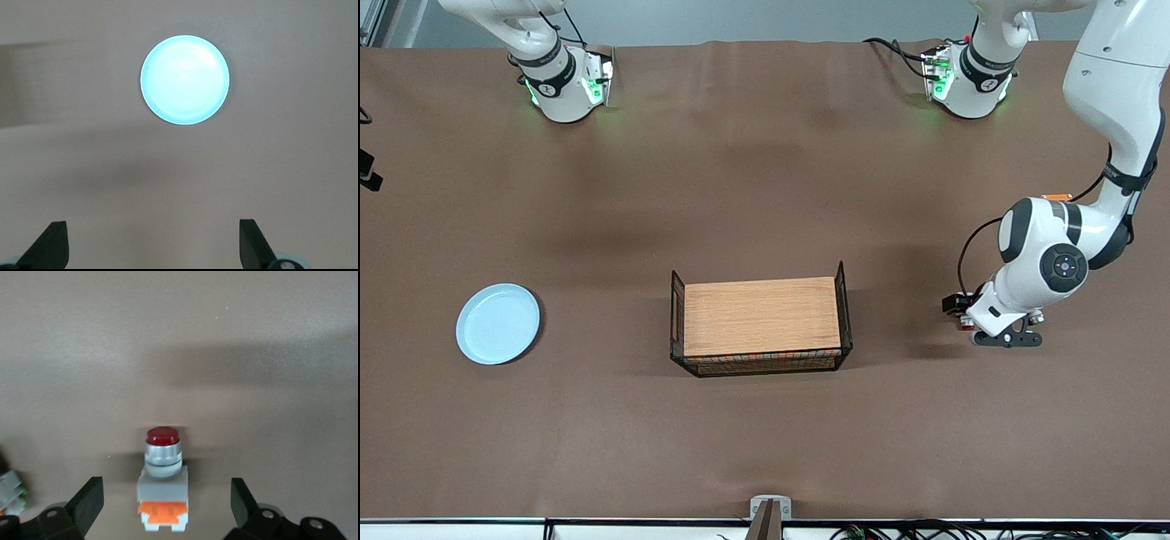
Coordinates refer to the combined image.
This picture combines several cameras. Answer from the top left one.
Prompt: distance from camera to the plate at x=185, y=80?
1: 0.616 m
2: 0.387 m
Response: 1

Prompt: I want to know how far the surface at x=298, y=146 is from the camera.
1: 1.410 m
2: 3.058 m
3: 0.650 m
Response: 3

Prompt: Is the surface at x=334, y=159 in excess of 0.3 m from the lens?
1: Yes
2: No
Response: 1

Prompt: Find the depth of the surface at x=243, y=64.
1: 1.829 m
2: 1.061 m
3: 3.156 m
4: 0.615 m
Response: 4

Prompt: How far apart are the surface at x=243, y=64 and the plate at x=185, y=80 in real space, point to point?
1: 0.079 m
2: 0.050 m
3: 0.204 m
4: 0.127 m
Response: 4

Prompt: If I'm looking through this camera, how far away is the surface at x=51, y=42?
1: 0.597 m
2: 0.127 m
3: 0.059 m
4: 0.276 m
Response: 1

Prompt: Along the viewing direction, how far away is the surface at x=133, y=83?
1: 1.796 m
2: 0.882 m
3: 0.618 m
4: 1.258 m
Response: 3

Prompt: Is the surface at x=283, y=130 more distant from the camera than 0.33 m?
1: Yes
2: No
Response: 1

